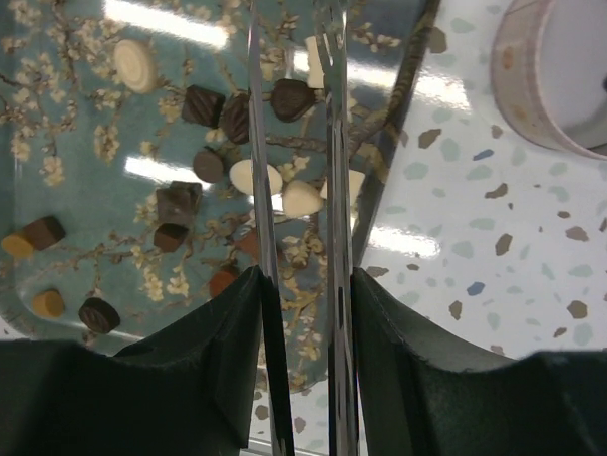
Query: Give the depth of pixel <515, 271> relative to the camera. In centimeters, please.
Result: Close to 34.0 cm.
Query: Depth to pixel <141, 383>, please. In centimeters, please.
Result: 4.6 cm.
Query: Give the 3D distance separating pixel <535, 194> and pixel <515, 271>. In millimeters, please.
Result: They're about 69 mm apart.
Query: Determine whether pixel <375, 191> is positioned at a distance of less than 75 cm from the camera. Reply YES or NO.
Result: YES
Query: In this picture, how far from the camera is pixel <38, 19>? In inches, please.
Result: Close to 11.4 in.
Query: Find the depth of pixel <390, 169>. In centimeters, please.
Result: Somewhere near 29.7 cm.
